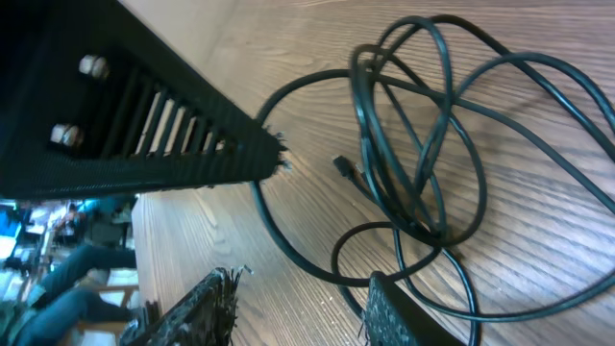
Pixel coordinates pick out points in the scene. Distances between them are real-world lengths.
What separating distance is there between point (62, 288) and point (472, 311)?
7.211 feet

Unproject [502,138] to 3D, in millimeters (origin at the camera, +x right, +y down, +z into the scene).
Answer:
(140, -23, 219)

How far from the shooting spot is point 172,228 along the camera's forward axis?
0.610 m

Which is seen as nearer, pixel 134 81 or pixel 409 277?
pixel 134 81

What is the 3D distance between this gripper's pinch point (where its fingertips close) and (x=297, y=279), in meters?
0.237

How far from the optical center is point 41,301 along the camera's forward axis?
167.1 cm

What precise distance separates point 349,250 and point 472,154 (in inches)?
5.15

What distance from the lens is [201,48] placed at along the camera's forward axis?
889mm

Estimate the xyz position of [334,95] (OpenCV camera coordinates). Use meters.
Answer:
(0.036, -0.091, 0.373)

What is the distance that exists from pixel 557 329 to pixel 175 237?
566mm

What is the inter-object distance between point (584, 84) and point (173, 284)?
1.881 ft

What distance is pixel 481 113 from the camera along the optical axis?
0.235 metres

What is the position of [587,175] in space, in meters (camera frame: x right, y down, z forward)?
(0.163, 0.002, 0.179)

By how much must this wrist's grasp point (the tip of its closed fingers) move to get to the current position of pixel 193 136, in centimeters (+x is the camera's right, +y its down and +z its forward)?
(-3.7, -4.6, 0.8)

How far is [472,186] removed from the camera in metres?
0.224

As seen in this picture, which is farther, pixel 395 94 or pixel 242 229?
pixel 242 229

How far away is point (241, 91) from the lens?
581mm

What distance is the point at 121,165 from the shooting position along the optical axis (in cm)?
9.0

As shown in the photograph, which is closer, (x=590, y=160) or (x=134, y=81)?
(x=134, y=81)

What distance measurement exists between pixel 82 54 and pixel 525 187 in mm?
237

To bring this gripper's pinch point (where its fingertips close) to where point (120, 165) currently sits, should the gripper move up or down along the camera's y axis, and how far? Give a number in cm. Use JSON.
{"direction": "up", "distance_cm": 3.6}

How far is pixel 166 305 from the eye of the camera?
1.700 feet

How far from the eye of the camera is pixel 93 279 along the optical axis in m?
2.062

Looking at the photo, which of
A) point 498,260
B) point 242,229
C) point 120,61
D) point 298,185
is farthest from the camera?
point 242,229

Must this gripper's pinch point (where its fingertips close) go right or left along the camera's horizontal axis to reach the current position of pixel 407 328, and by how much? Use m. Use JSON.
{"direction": "right", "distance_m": 0.021}

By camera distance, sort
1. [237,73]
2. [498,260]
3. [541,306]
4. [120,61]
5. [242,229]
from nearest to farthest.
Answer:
[120,61] → [541,306] → [498,260] → [242,229] → [237,73]

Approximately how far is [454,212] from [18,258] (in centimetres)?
290.5
